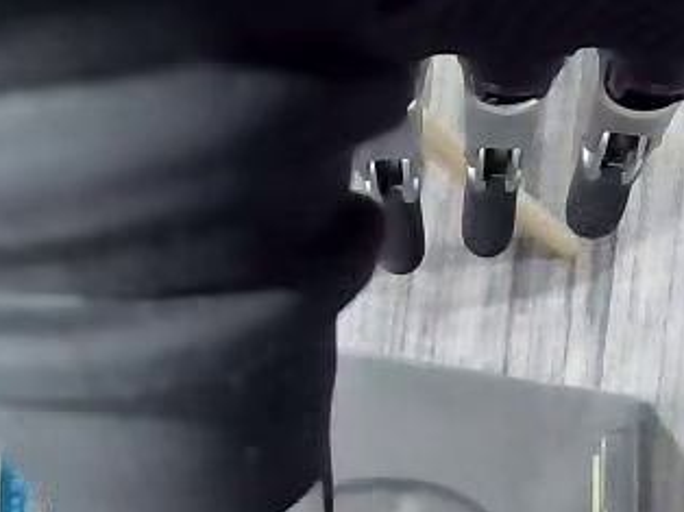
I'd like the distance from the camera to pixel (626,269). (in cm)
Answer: Pixel (626,269) is at a depth of 59.8 cm.
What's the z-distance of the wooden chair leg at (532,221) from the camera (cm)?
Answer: The wooden chair leg at (532,221) lies at roughly 56.8 cm from the camera.
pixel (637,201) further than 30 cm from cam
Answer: Yep.
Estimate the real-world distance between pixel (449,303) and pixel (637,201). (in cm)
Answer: The distance from pixel (449,303) to pixel (637,201) is 23.0 cm.
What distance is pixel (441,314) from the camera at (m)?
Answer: Along the camera's viewing axis, pixel (441,314) is 0.731 m out.
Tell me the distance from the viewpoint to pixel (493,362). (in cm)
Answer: The depth of pixel (493,362) is 67.6 cm.
